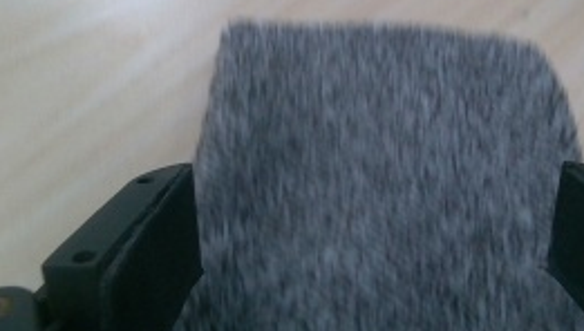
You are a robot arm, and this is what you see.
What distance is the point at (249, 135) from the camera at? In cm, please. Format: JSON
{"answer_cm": 13.2}
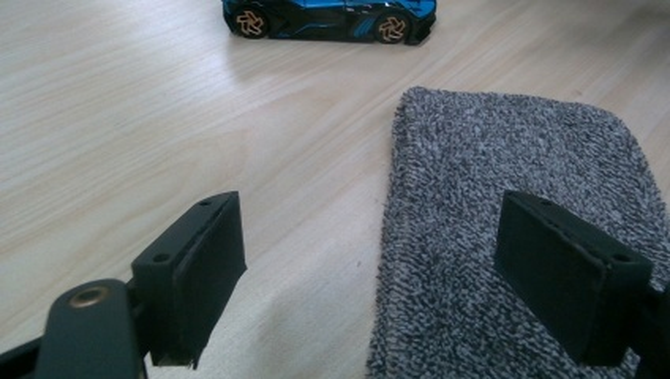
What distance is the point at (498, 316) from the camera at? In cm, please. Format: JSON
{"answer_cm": 11.0}
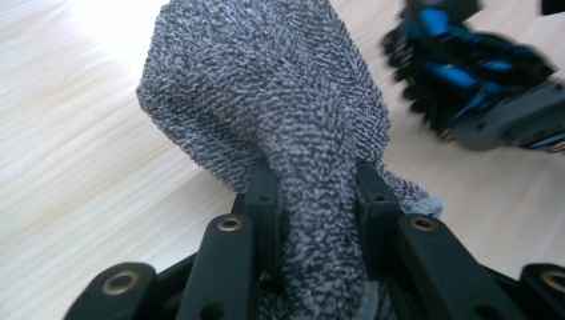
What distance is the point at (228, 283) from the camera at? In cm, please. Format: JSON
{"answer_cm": 5.3}
